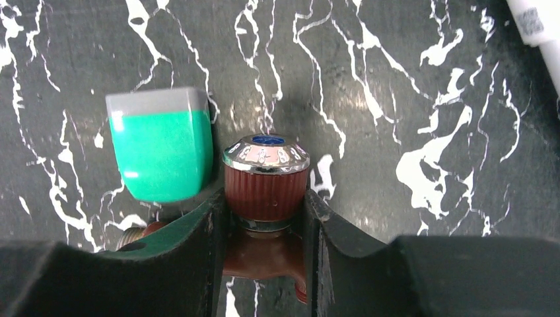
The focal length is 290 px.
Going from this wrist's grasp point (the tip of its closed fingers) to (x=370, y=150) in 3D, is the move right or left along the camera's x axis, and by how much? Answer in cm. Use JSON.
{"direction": "right", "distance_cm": 5.4}

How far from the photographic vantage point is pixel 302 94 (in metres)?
0.145

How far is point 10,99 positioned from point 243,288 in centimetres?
16.2

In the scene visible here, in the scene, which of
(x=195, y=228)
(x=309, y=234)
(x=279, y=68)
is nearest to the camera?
(x=195, y=228)

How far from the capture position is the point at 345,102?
0.145 m

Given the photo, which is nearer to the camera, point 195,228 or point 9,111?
point 195,228

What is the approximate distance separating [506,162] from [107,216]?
215mm

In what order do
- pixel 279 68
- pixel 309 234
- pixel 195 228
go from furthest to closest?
pixel 279 68, pixel 309 234, pixel 195 228

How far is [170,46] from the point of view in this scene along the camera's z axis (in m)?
0.144

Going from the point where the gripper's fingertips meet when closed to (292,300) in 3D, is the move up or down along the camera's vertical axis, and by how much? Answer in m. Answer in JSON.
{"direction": "down", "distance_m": 0.061}

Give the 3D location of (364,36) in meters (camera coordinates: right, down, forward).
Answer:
(0.041, -0.061, 0.139)

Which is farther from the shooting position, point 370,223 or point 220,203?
point 370,223

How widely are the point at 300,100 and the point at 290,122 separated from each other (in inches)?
0.48

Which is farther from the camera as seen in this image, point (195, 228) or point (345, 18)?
point (345, 18)

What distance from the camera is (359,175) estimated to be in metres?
0.150

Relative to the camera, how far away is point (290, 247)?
0.448ft

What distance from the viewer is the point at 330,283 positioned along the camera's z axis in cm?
8.1

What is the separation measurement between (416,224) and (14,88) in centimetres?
22.6

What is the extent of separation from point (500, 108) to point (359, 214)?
8.8cm

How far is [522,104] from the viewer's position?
0.141m

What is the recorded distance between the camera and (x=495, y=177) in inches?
5.79

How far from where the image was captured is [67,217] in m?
0.160

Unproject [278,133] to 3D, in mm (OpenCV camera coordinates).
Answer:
(-1, -15, 148)

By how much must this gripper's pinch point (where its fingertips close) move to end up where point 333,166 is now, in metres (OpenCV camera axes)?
(0.035, -0.015, 0.000)

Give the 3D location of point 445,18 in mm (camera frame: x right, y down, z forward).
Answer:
(79, -69, 137)

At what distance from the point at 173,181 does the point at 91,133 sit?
59mm

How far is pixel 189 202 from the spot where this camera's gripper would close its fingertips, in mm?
42
